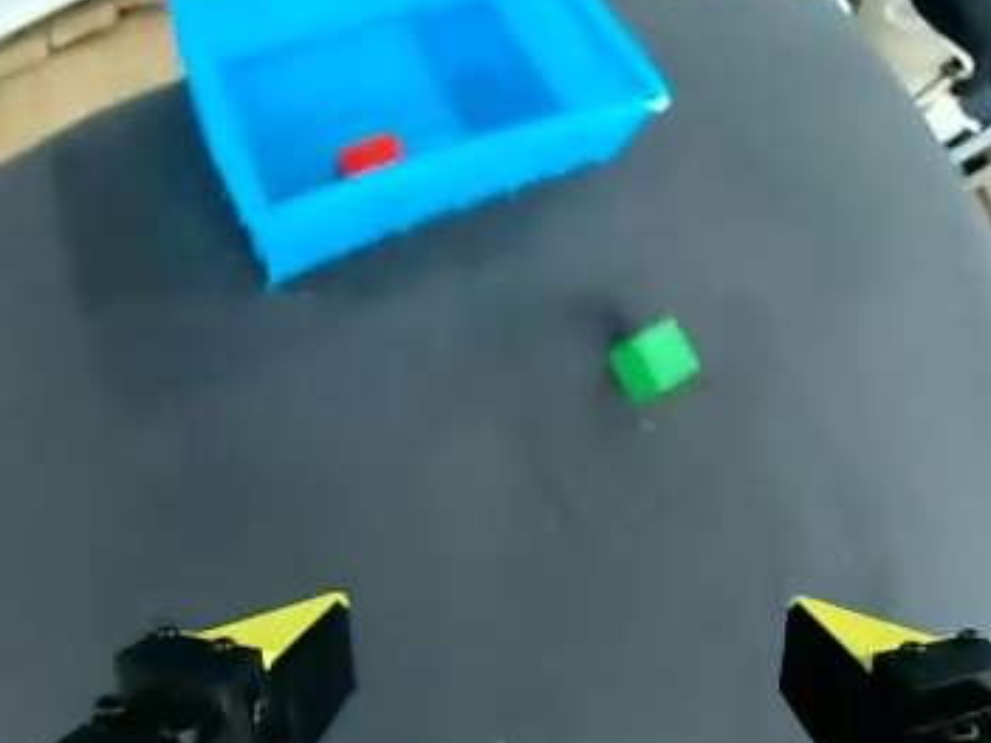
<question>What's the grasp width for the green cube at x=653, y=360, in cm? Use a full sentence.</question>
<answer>The physical width of the green cube at x=653, y=360 comes out to 4.4 cm.</answer>
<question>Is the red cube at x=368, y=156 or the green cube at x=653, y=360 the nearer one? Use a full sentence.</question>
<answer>Between the red cube at x=368, y=156 and the green cube at x=653, y=360, the lens is nearest to the red cube.</answer>
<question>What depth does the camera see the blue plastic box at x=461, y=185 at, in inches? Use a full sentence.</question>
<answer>Looking through the camera, the blue plastic box at x=461, y=185 is about 10.8 in away.</answer>
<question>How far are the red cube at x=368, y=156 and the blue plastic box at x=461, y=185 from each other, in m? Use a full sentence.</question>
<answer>The distance separating the red cube at x=368, y=156 and the blue plastic box at x=461, y=185 is roughly 0.048 m.</answer>
